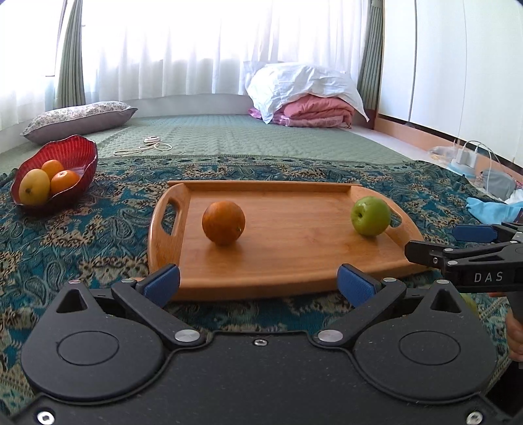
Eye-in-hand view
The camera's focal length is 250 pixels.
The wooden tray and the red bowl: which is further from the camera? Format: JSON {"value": "red bowl"}
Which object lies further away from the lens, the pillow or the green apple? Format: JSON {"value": "pillow"}
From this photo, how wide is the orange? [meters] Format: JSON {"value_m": 0.049}
